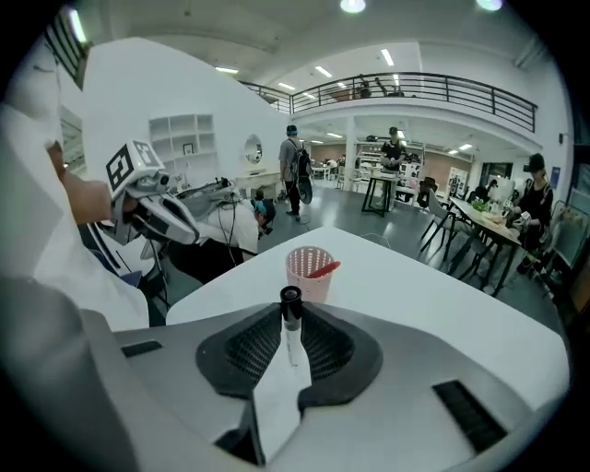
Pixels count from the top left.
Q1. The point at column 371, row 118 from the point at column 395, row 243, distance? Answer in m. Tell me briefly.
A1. Around 3.67 metres.

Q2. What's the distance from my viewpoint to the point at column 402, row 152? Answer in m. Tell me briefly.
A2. Depth: 2.30 metres.

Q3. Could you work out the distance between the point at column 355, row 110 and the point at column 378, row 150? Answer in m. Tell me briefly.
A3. About 1.36 metres apart.

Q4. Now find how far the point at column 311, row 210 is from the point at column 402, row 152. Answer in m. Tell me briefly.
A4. Close to 2.41 metres.

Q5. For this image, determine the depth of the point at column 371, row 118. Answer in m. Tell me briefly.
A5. Maybe 2.95 metres.

